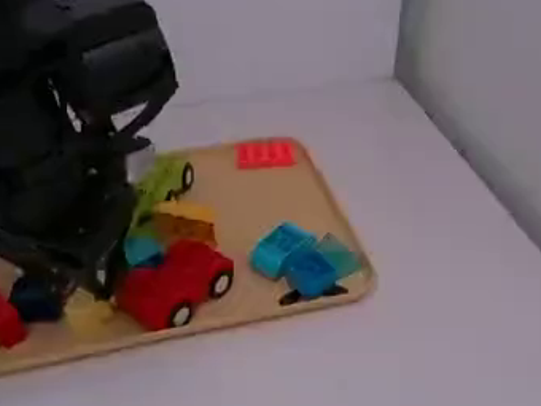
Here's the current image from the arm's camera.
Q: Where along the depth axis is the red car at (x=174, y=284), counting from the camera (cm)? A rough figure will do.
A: Roughly 52 centimetres.
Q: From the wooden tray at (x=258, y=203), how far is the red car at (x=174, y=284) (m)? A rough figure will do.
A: Roughly 0.16 metres.
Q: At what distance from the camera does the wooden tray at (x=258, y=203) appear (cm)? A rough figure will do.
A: Roughly 65 centimetres.
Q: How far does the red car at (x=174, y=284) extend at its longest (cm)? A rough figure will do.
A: Roughly 9 centimetres.
